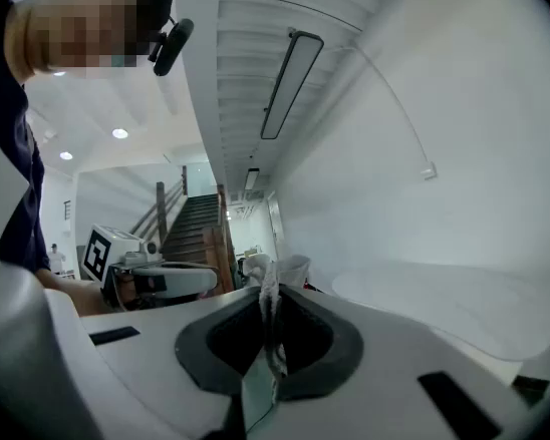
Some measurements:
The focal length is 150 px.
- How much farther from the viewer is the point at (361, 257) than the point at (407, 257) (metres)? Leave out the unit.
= 0.45
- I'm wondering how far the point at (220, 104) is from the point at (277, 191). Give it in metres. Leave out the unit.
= 2.14
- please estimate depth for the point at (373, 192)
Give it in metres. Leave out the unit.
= 1.05
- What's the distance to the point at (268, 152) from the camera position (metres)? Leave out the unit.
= 2.49
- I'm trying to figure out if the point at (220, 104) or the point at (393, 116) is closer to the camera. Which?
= point at (393, 116)
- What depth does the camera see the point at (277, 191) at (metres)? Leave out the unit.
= 3.23
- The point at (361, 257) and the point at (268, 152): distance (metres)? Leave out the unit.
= 2.14
